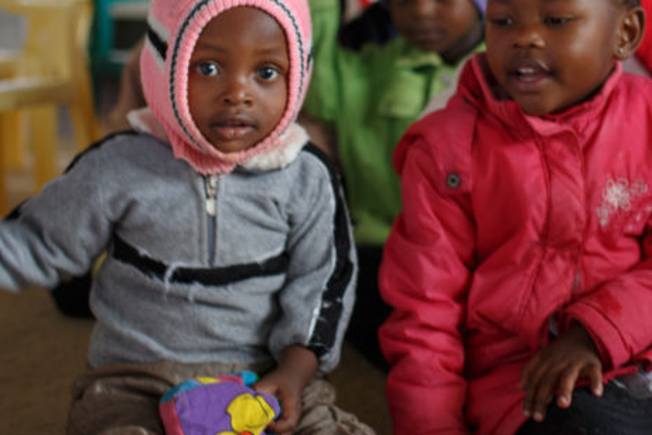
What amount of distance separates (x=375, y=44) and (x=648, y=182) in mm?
725

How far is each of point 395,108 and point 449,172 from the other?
17.2 inches

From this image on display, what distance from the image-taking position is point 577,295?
1.30m

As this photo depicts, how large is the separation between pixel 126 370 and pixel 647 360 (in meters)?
0.62

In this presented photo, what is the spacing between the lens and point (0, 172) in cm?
265

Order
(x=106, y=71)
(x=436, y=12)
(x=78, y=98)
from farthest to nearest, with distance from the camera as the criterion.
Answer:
(x=106, y=71) > (x=78, y=98) > (x=436, y=12)

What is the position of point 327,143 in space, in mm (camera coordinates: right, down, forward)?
(3, -126, 1842)

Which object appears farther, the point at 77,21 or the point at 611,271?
the point at 77,21

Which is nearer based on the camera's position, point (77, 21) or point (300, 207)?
point (300, 207)

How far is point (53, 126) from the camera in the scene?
293 centimetres

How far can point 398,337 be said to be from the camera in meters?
1.31

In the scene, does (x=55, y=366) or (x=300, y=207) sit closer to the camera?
(x=300, y=207)

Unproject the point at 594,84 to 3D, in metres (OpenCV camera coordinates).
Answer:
(0.33, -0.16, 1.30)

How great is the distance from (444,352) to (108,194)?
0.44 meters

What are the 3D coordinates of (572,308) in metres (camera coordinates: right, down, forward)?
(0.29, 0.11, 1.25)

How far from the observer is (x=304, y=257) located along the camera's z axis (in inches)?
53.2

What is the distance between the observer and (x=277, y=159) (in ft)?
4.32

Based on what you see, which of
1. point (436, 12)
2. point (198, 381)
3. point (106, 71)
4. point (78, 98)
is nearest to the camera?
point (198, 381)

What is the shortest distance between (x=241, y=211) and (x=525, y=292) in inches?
14.1

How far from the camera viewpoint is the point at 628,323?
1.23 m

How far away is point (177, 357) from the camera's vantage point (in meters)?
1.32

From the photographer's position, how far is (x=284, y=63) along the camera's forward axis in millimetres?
1285

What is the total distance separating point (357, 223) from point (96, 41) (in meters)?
1.94
